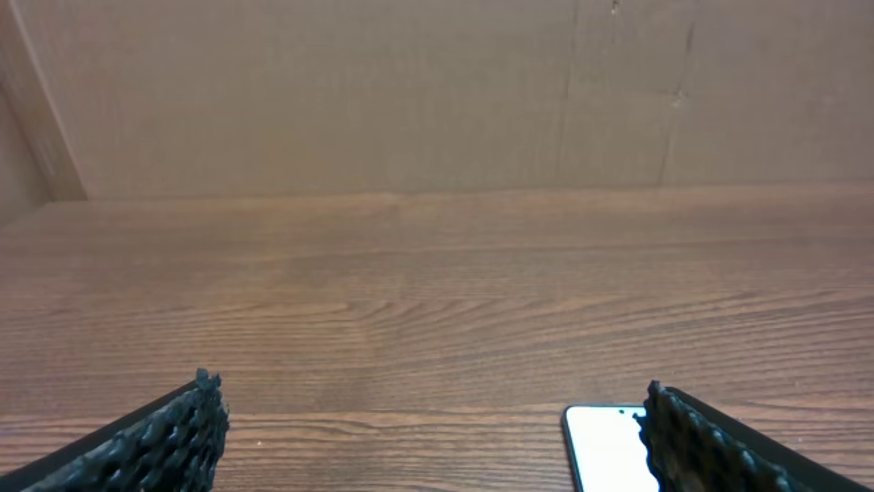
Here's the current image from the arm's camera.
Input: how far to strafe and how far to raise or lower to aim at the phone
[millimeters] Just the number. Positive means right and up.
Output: (105, -156)
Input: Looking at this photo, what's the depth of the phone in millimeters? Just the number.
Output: 281
